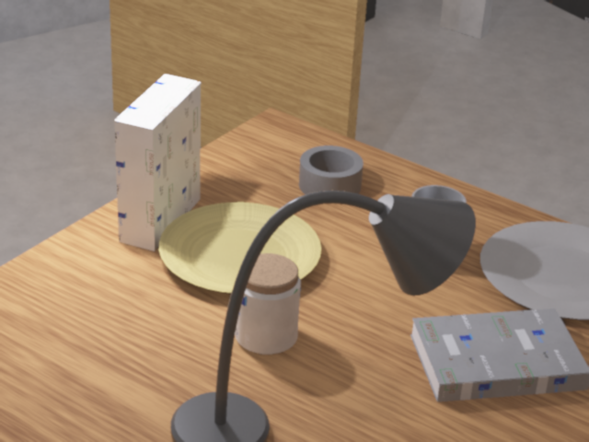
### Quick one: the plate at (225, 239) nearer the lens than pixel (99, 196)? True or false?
true

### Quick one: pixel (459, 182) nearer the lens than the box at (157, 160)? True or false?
false

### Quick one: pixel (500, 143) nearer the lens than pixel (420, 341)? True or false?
false

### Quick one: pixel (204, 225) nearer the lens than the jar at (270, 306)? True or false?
false

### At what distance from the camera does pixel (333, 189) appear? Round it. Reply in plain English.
The photo places pixel (333, 189) at a depth of 2.1 m.

